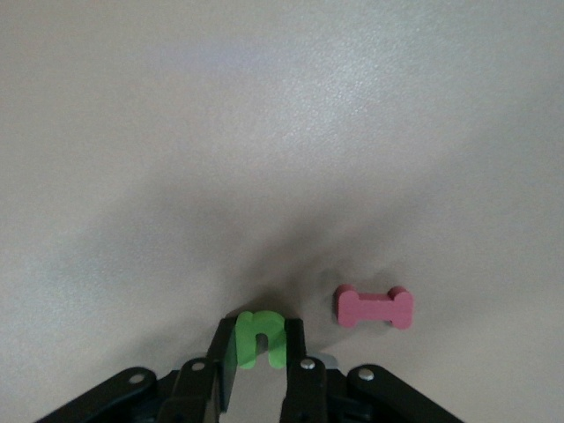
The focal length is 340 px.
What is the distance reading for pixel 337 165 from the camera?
5.69 inches

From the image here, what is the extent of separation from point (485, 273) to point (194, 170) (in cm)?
13.6

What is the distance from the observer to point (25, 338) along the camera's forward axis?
161 millimetres

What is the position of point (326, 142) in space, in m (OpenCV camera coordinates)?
(0.018, -0.030, 0.143)

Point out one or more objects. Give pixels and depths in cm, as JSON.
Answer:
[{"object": "pink letter", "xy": [374, 306], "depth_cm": 14.6}]

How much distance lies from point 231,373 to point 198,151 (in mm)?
95

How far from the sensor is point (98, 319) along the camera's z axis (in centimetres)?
15.9

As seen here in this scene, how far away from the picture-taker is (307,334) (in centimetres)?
15.7

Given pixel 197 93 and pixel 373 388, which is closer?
pixel 373 388

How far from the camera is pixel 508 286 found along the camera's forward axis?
0.495 ft

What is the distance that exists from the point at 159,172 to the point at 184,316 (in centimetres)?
6.7

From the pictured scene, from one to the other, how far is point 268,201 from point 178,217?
40mm

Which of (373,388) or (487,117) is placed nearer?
(373,388)

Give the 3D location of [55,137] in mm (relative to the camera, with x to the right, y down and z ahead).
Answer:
(-99, -33, 146)

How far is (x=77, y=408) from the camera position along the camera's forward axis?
95mm

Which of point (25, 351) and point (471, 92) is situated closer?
point (471, 92)

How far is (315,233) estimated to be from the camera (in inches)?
5.88

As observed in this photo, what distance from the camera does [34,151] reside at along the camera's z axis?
0.147 meters
